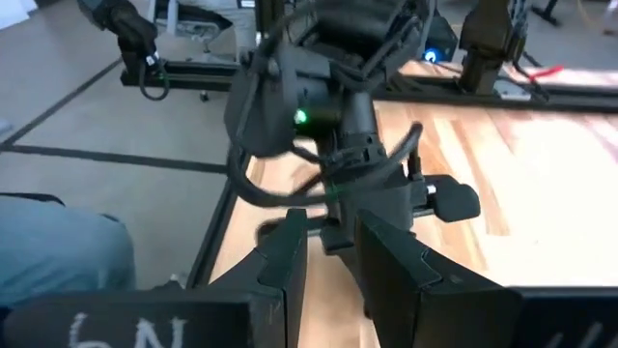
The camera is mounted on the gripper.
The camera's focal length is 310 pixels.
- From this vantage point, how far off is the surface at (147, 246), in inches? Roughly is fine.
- 51 in
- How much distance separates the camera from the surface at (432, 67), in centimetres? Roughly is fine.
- 65 cm
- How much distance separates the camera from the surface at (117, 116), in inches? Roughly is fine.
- 80 in
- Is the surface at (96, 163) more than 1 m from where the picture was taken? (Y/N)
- Y
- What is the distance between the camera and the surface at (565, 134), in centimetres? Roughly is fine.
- 49 cm
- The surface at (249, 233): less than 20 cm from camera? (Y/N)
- N
